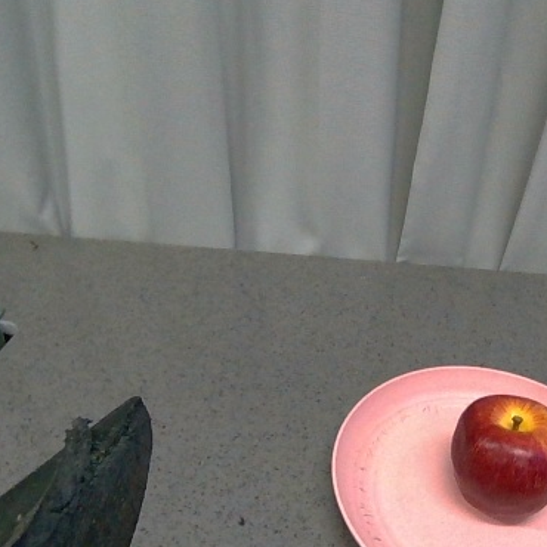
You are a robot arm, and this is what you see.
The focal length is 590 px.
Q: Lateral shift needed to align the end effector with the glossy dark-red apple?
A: right 101 mm
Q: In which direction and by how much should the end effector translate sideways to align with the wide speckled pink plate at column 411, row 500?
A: right 44 mm
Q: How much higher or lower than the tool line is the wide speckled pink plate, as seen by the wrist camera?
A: down 264 mm
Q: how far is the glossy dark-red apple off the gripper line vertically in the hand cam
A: down 202 mm
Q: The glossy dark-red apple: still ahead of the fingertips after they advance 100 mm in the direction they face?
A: yes
